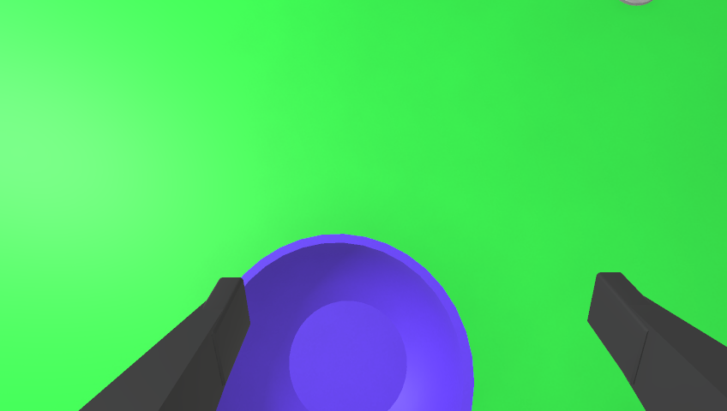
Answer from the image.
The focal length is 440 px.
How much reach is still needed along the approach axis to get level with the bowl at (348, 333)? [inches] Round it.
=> 1 inch.
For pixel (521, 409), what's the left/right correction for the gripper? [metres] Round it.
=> Right by 0.04 metres.
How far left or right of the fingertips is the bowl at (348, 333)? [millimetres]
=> Left by 22 millimetres.
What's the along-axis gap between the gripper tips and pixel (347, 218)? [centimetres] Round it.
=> 5 centimetres.
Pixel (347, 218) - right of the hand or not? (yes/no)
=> No.
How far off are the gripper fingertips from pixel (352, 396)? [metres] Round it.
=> 0.05 metres.
